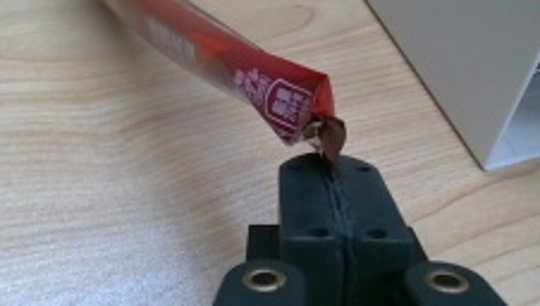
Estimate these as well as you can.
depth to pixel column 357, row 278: 0.080 meters.
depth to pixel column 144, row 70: 0.175 meters.
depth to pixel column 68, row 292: 0.126 meters.
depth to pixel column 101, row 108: 0.162 meters.
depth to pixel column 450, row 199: 0.166 meters.
